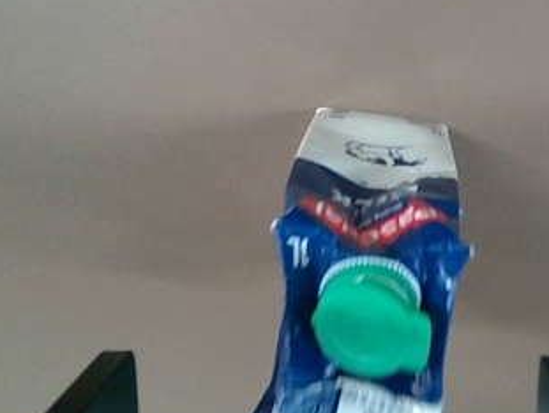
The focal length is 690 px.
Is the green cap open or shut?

Shut

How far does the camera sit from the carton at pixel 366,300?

21.4 cm

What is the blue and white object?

A drink carton

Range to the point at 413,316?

21.3 cm

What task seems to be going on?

The gripper seems to be approaching a drink carton to pick it up.

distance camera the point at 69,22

40.1 cm

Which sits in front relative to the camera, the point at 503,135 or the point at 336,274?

The point at 336,274

